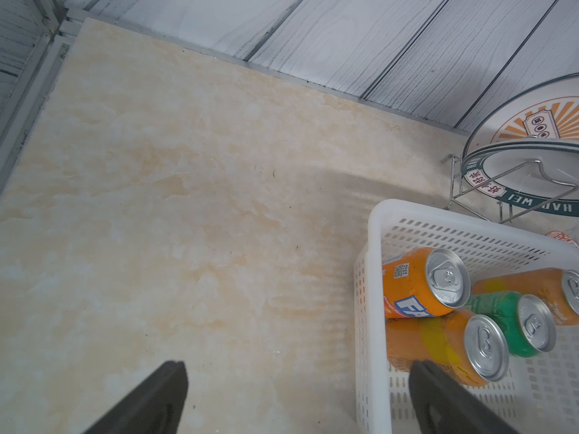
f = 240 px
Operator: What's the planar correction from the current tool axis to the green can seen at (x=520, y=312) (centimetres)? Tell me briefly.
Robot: Shift 23.7 cm right and 9.7 cm down.
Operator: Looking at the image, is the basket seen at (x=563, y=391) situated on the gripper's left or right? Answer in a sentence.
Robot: Relative to the end effector, the basket seen at (x=563, y=391) falls on the right.
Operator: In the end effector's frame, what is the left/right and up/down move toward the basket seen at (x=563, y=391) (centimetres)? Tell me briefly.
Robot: Go 35.6 cm right and 23.1 cm down.
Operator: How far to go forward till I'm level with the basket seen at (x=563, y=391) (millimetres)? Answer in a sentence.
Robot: Depth-wise, along the approach, the basket seen at (x=563, y=391) lies in front of the fingers by 128 mm.
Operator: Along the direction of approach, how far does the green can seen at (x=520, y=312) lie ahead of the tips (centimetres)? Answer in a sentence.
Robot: The remaining forward travel before the fingers are even with the green can seen at (x=520, y=312) is 12.4 cm.
